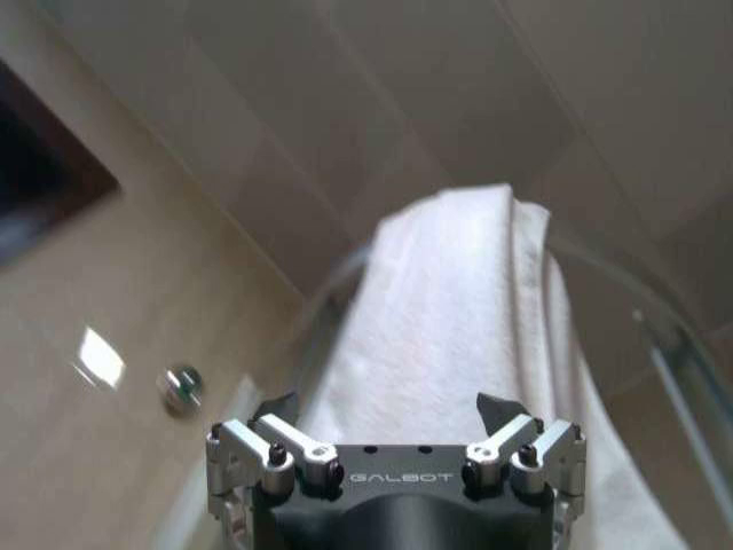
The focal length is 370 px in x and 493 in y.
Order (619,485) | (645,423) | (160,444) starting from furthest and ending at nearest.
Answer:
(645,423) → (160,444) → (619,485)

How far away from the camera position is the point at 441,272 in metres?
0.457

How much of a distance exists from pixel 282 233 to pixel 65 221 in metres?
0.561

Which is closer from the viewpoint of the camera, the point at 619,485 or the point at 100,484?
the point at 619,485

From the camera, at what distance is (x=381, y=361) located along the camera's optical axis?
0.380 meters

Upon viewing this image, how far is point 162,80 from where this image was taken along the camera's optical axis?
1156 millimetres

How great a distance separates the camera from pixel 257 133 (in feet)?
3.708

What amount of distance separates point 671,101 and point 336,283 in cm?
79.3

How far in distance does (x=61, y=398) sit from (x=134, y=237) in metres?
0.367

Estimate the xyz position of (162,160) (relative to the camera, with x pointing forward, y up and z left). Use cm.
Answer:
(118.1, 27.5, 66.2)

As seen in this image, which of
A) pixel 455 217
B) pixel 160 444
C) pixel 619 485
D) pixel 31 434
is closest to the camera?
pixel 619 485

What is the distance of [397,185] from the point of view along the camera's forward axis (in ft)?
3.504

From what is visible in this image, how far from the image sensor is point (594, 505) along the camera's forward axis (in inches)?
14.05

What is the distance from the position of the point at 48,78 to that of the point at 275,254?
72.1 cm

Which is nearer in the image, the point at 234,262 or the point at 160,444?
the point at 160,444

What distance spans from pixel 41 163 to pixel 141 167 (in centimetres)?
23.3

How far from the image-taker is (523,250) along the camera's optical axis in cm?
49.4

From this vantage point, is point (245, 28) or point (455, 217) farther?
point (245, 28)

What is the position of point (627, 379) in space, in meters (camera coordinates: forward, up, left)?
(1.080, -0.226, -0.747)

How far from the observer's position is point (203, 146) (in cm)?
119.5

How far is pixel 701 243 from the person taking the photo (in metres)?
0.908

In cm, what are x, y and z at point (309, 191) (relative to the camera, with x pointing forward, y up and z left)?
(115.4, 19.7, 18.7)

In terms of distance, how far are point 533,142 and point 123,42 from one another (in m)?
1.220
